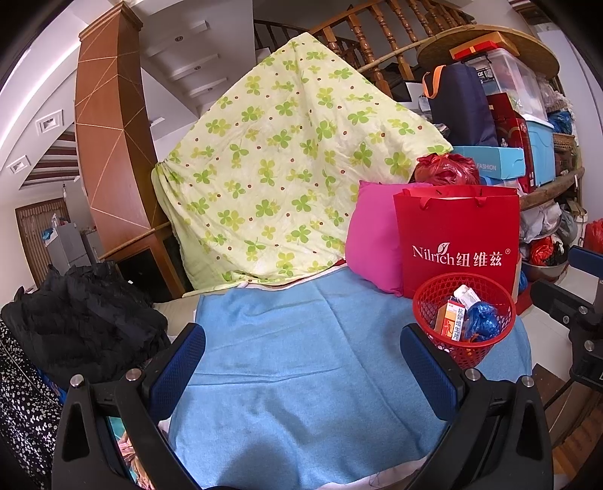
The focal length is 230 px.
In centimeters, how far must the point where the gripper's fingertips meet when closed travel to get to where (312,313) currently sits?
63.6

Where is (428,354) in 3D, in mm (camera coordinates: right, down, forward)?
(56, 42, 83)

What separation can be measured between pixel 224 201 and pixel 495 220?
1.148 metres

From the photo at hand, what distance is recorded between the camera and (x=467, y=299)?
419mm

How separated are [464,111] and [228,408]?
3.861ft

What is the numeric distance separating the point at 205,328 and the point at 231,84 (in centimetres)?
411.9

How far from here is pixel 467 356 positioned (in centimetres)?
31.8

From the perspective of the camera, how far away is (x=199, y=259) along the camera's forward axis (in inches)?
47.32

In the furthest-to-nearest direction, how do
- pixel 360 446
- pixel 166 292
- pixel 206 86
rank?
pixel 206 86 > pixel 166 292 > pixel 360 446

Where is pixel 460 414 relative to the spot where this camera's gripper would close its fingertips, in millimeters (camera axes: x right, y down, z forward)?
(52, 15, -82)

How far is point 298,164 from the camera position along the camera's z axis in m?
1.141

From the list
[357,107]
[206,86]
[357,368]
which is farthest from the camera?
[206,86]

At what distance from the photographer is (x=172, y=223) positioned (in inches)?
44.43

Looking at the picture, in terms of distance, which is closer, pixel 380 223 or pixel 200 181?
pixel 380 223

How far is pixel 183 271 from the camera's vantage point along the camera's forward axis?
1202 millimetres

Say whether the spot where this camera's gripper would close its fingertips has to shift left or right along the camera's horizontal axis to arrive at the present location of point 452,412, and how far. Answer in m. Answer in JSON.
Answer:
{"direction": "right", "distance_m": 0.056}

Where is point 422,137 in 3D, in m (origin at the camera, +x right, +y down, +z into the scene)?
(0.451, -0.451, 0.685)

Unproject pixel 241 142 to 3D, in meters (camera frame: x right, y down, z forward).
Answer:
(-0.319, -0.616, 1.091)

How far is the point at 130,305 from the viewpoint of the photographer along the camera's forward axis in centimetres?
72.8

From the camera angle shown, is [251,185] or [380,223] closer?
[380,223]

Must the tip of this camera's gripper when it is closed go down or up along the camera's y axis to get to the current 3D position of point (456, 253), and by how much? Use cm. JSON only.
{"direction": "up", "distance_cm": 4.6}

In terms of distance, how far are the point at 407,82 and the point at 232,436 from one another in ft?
6.293

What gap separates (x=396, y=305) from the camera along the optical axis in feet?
2.123

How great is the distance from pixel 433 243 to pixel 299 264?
69.8 centimetres

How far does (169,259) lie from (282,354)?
820 mm

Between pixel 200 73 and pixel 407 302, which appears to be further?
pixel 200 73

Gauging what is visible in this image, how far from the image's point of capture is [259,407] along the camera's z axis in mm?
445
